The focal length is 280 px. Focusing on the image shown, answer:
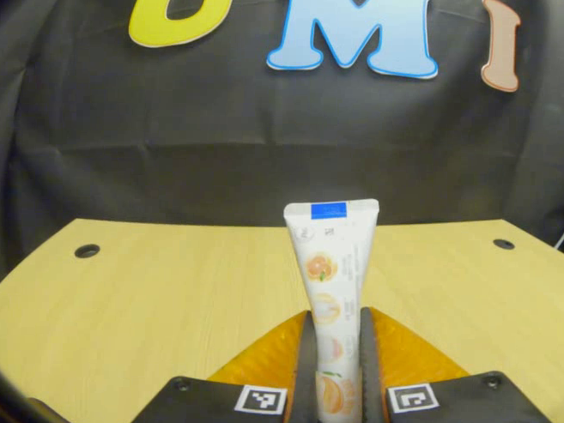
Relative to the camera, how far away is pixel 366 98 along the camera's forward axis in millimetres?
536

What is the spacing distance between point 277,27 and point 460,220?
29.09 inches

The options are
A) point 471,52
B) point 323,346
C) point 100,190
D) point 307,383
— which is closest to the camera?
point 307,383

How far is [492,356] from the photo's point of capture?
20.7 centimetres

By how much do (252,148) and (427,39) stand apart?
50.8 cm

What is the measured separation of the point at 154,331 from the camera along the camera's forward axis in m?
0.273

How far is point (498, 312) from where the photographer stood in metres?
0.278

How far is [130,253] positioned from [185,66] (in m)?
0.446

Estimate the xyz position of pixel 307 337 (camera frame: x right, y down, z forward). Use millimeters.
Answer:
(9, 61, 106)

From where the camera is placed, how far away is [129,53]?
477 mm

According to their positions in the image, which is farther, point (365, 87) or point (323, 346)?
point (365, 87)

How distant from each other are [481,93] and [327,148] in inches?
17.46

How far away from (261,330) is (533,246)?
66.3 centimetres

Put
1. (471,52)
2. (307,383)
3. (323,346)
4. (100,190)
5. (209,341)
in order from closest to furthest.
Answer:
(307,383) → (323,346) → (209,341) → (471,52) → (100,190)

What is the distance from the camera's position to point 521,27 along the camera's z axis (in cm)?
36.3

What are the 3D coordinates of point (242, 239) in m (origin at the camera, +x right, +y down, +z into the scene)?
(-0.076, 0.061, 0.516)

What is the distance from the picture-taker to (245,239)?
20.34 inches

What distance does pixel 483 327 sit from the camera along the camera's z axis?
0.847 feet

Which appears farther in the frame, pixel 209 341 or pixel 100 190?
pixel 100 190

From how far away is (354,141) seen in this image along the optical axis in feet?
1.891

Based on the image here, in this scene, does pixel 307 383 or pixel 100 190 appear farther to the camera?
pixel 100 190

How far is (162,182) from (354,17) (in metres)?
0.608

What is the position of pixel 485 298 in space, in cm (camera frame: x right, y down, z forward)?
(30.1, 16.0, 31.6)
